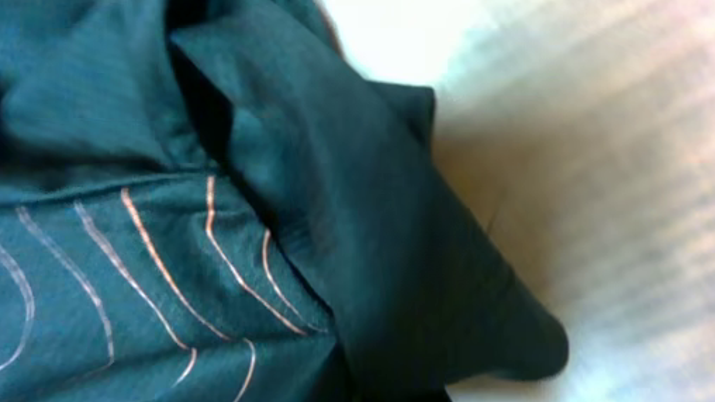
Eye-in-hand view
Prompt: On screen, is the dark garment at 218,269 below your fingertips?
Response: No.

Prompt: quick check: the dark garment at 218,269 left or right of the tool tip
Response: Left!

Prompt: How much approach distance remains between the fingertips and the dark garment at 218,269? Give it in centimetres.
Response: Something like 2.1 centimetres.

